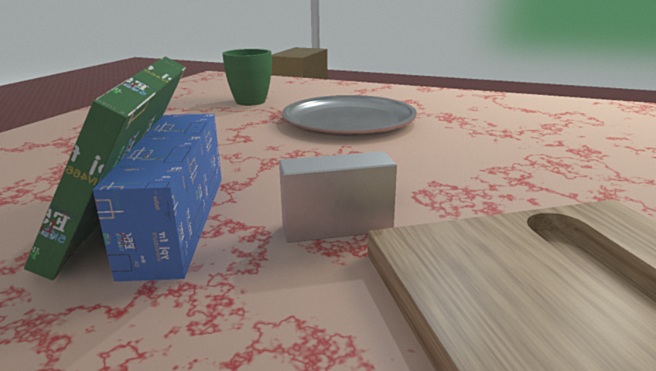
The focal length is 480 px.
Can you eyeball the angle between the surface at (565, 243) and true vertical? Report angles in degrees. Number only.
90
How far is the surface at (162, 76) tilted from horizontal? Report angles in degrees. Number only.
31
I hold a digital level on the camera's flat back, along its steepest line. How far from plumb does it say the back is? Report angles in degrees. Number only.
24
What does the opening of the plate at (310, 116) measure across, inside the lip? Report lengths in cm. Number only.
13.4
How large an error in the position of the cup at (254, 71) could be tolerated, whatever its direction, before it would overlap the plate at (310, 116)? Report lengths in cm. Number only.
5.2
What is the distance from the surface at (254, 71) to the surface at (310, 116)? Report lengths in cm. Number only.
9.2
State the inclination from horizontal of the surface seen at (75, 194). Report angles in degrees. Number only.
90
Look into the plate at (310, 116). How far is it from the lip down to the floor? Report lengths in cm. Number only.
0.9
